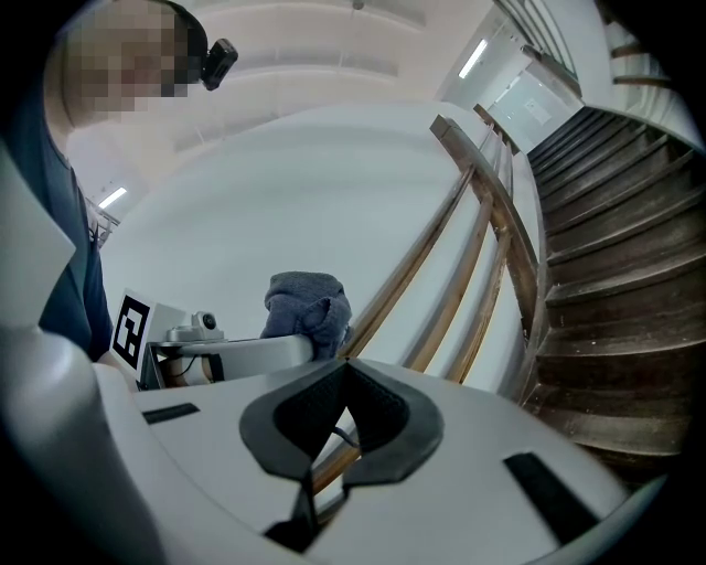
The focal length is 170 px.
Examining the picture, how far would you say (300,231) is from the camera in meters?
0.507

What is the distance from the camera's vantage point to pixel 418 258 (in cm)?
47.5

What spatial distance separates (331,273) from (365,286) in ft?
0.373

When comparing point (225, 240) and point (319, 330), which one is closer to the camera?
point (319, 330)

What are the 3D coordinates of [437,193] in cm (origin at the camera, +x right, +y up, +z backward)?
(41.4, 42.4, -71.8)

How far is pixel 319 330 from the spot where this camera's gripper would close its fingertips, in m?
0.030

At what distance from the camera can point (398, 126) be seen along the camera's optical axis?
80.4cm

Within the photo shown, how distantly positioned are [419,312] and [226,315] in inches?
23.93

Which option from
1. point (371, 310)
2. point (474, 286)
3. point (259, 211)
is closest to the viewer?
point (371, 310)

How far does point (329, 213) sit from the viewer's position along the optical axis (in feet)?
1.790

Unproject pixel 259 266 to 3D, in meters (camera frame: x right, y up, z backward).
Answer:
(-0.276, 0.039, -0.453)

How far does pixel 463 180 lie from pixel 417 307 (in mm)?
681

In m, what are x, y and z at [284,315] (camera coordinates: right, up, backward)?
(-0.056, -0.028, -0.127)

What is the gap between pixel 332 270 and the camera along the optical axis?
19.83 inches

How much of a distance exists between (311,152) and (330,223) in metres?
0.364

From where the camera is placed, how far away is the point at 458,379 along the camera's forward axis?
1.459 ft

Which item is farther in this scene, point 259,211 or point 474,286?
point 474,286

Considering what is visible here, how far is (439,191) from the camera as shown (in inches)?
28.63

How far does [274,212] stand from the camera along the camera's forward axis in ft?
1.640

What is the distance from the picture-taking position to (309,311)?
0.411 ft

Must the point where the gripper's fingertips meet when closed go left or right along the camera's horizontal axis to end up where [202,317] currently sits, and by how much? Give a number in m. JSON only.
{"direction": "left", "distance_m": 0.155}

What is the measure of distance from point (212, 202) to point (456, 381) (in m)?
1.026

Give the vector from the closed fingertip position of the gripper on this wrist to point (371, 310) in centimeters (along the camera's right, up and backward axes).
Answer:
(5.2, -2.4, -30.4)

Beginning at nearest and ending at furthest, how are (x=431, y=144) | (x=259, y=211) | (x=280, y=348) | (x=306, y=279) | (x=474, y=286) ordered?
(x=280, y=348), (x=306, y=279), (x=259, y=211), (x=474, y=286), (x=431, y=144)

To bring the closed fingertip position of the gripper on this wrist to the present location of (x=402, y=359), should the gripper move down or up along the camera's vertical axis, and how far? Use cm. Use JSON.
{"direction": "down", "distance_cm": 20.4}

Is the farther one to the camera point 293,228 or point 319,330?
point 293,228

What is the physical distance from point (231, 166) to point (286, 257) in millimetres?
479
